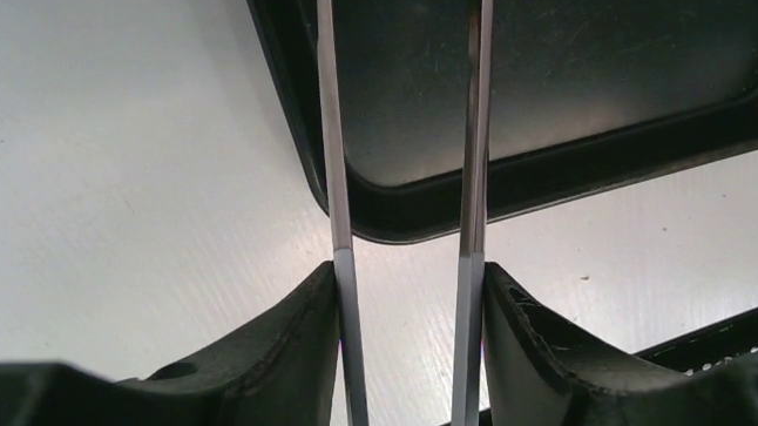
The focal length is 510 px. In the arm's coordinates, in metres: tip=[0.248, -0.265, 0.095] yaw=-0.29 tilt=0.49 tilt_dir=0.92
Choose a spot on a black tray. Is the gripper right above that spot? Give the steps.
Black tray: pixel (678, 31)
Going straight down, the gripper lands at: (377, 174)
Gap right in the picture ≈ 0.137 m
Gap up in the picture ≈ 0.060 m
Picture right, in the arm's axes = (cos(yaw), sin(yaw)) = (cos(-0.29), sin(-0.29)) = (0.958, -0.286)
Picture up, in the arm's axes = (-sin(yaw), cos(yaw)) = (0.286, 0.958)
Move = gap right × picture right + gap up × picture up = 0.137 × (0.958, -0.286) + 0.060 × (0.286, 0.958) = (0.148, 0.018) m
Target = tip + move = (0.248, -0.265) + (0.148, 0.018) = (0.396, -0.247) m
Length of the move = √(0.148² + 0.018²) = 0.149 m
Lined up (within 0.02 m)? 0.149 ≥ 0.02, so no
